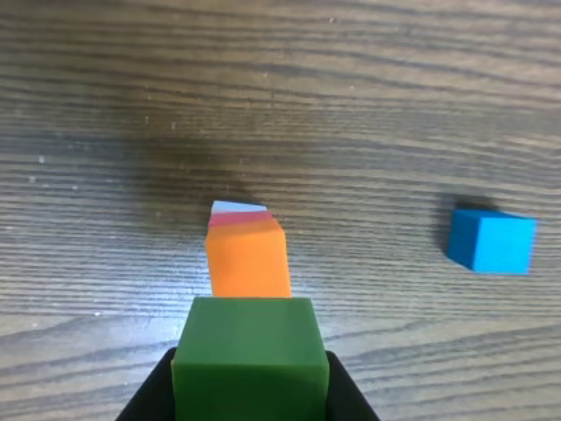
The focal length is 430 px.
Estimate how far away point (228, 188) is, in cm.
21.4
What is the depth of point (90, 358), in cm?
22.9
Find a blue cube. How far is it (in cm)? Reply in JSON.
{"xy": [492, 236], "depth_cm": 19.7}
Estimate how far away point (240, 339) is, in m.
0.081
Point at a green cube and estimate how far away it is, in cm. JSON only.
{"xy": [252, 366], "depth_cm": 7.5}
